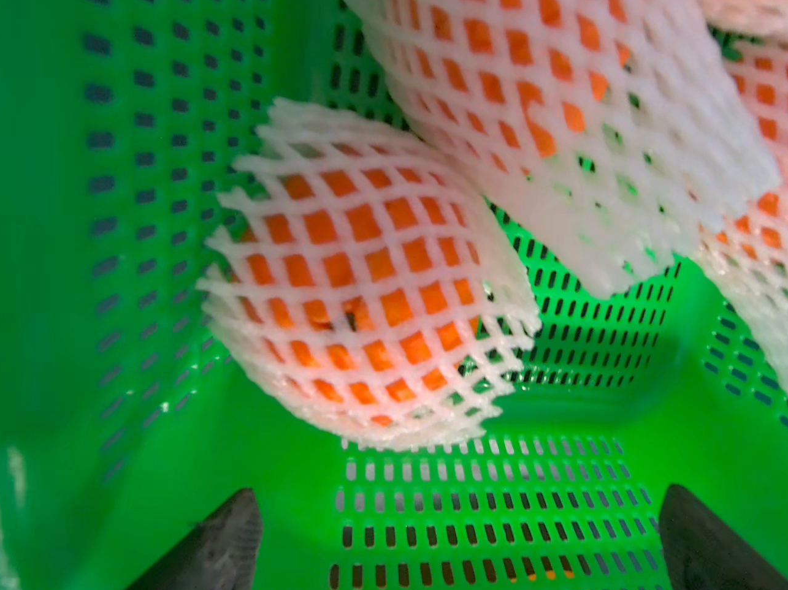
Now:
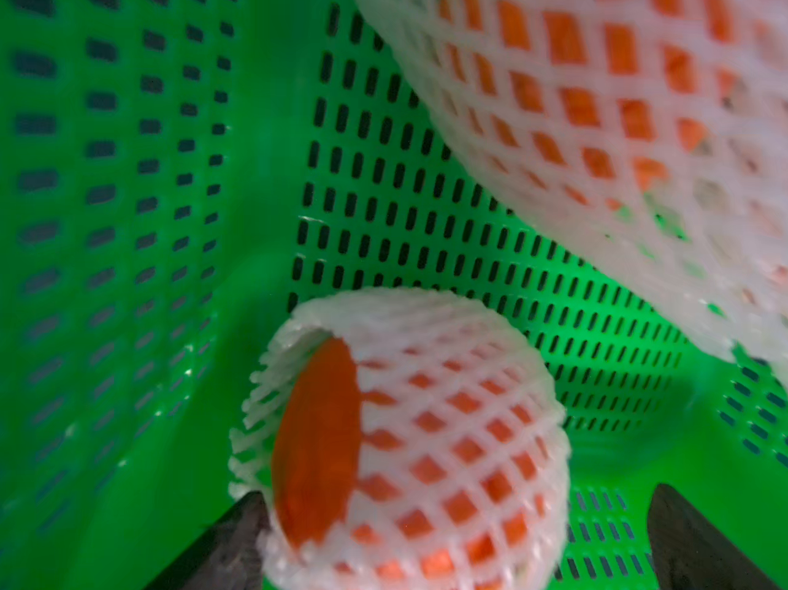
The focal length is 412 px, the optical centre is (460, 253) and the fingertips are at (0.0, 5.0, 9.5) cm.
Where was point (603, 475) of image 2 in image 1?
[600, 426]
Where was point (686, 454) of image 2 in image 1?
[676, 402]
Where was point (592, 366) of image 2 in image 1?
[583, 324]
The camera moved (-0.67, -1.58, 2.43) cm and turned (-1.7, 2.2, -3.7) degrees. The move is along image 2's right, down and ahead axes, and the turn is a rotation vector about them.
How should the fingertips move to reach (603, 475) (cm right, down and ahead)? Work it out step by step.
Match in image 1: (600, 426)
Lens distortion: small
Without the rotation = (600, 426) rotated by (1.7, -2.2, 3.7) degrees = (570, 418)
Parallax in y = 418 - 475 = -57 px
Pixels from centre = 418 - 253 = 165 px
Depth = (focal length × move down - pixels from centre × move ahead) / parallax = (412 × (-1.58) - 165 × 2.43) / (-57) = (-650.96 - 400.95) / (-57) = -1051.91 / (-57) = 18.5 cm
Right of the camera ≈ 6.4 cm
Down from the camera ≈ 9.2 cm
Offset = (right, down, depth) - fingertips = (6.4, 9.2, 18.5) - (0.0, 5.0, 9.5) = (6.4, 4.2, 9.0) cm
Is that point where the fingertips would close? no
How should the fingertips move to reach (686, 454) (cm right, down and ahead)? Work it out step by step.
Match in image 1: (676, 402)
Lens distortion: small
Without the rotation = (676, 402) rotated by (1.7, -2.2, 3.7) degrees = (645, 398)
Parallax in y = 398 - 454 = -56 px
Pixels from centre = 398 - 253 = 145 px
Depth = (focal length × move down - pixels from centre × move ahead) / parallax = (412 × (-1.58) - 145 × 2.43) / (-56) = (-650.96 - 352.35) / (-56) = -1003.31 / (-56) = 17.9 cm
Right of the camera ≈ 9.8 cm
Down from the camera ≈ 8.2 cm
Offset = (right, down, depth) - fingertips = (9.8, 8.2, 17.9) - (0.0, 5.0, 9.5) = (9.8, 3.2, 8.4) cm
Is that point where the fingertips would close? no
